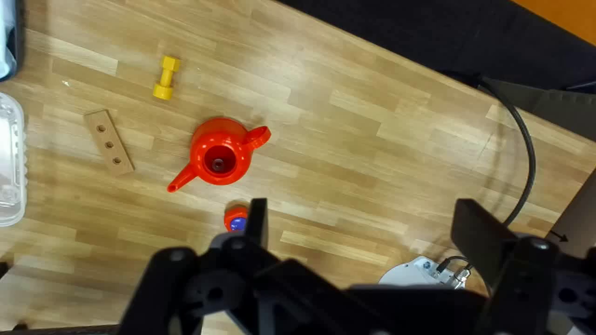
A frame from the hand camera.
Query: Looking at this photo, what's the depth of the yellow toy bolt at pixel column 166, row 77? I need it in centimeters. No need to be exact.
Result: Roughly 55 centimeters
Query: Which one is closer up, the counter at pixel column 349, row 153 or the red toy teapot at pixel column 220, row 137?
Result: The red toy teapot
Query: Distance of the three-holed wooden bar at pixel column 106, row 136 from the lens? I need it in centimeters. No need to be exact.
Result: Roughly 58 centimeters
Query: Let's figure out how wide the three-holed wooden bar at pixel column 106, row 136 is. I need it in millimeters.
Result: Roughly 44 millimeters
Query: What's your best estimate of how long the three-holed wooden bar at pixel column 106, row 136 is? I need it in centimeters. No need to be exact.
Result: Roughly 12 centimeters
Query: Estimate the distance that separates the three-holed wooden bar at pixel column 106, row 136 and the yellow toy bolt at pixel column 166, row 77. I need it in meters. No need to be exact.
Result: Roughly 0.15 meters
